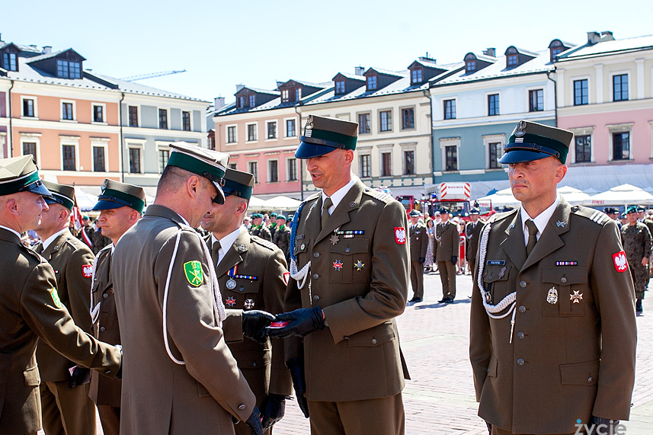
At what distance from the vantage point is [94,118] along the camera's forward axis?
167 feet

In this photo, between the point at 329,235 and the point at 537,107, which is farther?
the point at 537,107

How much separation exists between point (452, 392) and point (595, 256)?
4.54 m

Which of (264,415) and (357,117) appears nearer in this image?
(264,415)

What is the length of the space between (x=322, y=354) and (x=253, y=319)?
0.48 metres

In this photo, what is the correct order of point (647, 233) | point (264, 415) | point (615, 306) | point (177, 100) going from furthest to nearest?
point (177, 100) > point (647, 233) > point (264, 415) > point (615, 306)

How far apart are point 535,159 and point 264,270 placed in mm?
1807

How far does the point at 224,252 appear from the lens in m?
4.66

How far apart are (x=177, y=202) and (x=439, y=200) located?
33.0m

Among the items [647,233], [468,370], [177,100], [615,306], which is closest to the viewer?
[615,306]

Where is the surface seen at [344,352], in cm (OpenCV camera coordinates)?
(10, 76, 408)

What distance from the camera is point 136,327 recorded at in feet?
10.5

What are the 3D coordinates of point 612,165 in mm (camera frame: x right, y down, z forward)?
(16832, -3053, 42896)

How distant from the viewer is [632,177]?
4193 cm

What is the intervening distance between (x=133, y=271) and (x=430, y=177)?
47.7 m

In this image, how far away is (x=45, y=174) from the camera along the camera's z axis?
47.1 meters

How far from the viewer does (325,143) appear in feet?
14.0

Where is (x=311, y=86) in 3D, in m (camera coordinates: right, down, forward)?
(-1.21, -10.40, 57.69)

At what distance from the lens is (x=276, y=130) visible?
56.9 m

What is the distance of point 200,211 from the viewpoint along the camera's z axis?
11.2 feet

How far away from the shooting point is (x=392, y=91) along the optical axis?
5197cm

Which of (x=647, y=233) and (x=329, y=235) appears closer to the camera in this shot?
(x=329, y=235)

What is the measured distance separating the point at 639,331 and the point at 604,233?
30.4ft
